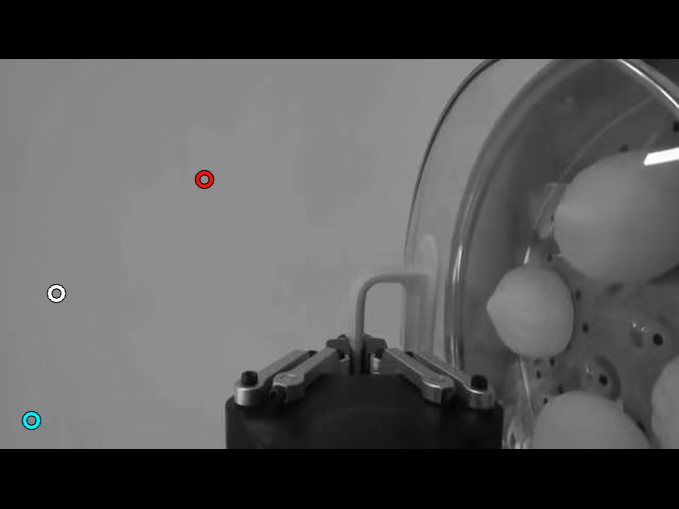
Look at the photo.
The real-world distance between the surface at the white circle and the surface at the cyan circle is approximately 206 mm.
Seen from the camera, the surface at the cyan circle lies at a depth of 530 mm.
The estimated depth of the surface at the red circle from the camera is 494 mm.
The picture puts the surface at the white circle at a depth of 509 mm.
